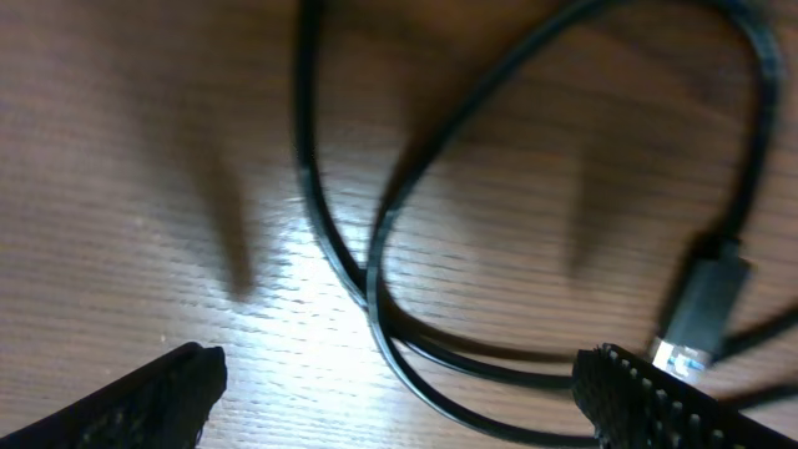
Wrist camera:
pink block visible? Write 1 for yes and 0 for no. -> 0
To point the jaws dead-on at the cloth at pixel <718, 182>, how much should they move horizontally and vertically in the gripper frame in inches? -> not visible
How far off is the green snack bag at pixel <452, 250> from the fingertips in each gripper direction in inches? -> not found
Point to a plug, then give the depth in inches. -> <705, 306>, 4.4 in
